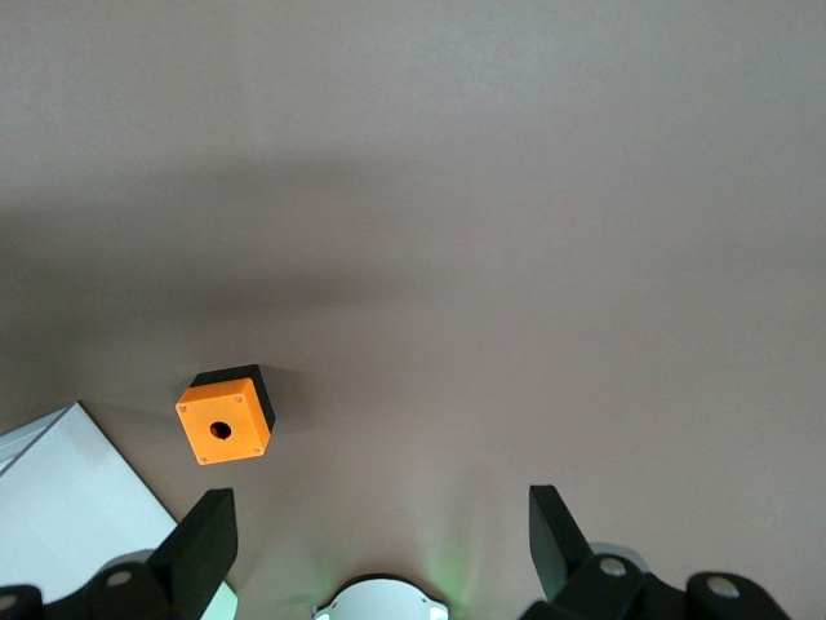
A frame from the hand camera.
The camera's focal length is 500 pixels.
How far are the tips of the gripper jaws from the orange box at 225,410 in centimeters? 38.6
